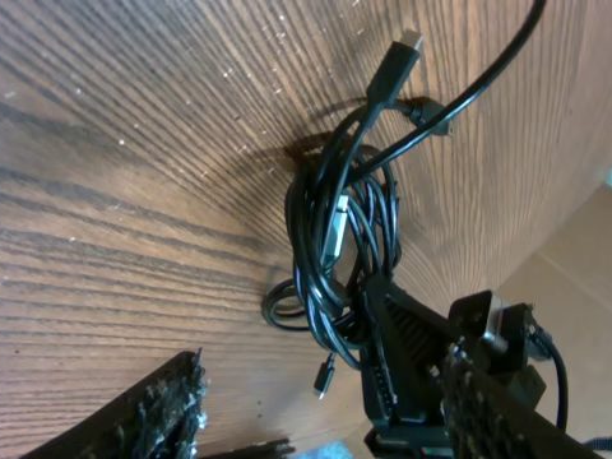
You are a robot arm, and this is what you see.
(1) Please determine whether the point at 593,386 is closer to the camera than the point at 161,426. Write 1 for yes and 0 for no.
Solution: 0
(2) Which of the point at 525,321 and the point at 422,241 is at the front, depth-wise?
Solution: the point at 525,321
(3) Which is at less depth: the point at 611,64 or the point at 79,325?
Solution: the point at 79,325
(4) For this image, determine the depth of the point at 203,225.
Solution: 18.8 centimeters
